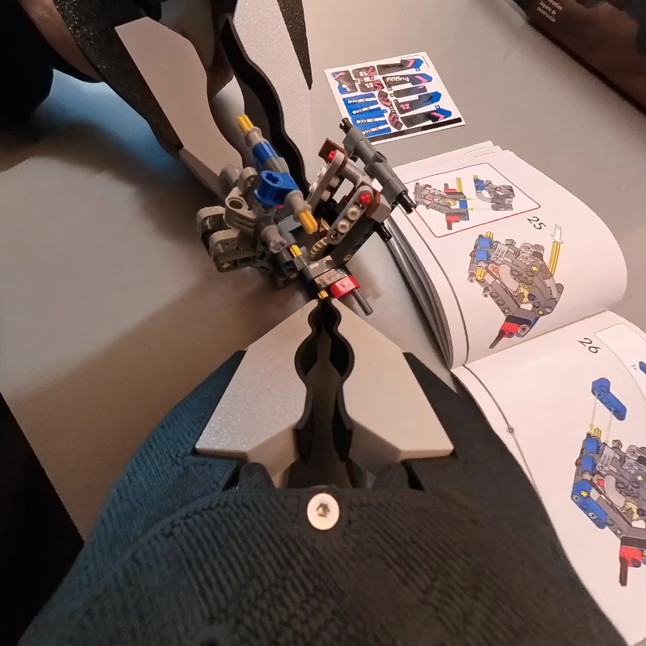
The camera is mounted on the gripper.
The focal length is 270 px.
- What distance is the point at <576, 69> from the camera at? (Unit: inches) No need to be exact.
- roughly 8 inches
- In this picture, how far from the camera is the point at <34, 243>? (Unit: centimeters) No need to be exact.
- roughly 16 centimeters
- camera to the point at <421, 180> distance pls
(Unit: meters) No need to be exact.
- roughly 0.18 meters
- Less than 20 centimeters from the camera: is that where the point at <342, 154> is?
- yes
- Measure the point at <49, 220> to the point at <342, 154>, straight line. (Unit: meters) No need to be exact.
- roughly 0.19 meters
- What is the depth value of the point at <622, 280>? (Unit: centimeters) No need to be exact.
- roughly 15 centimeters
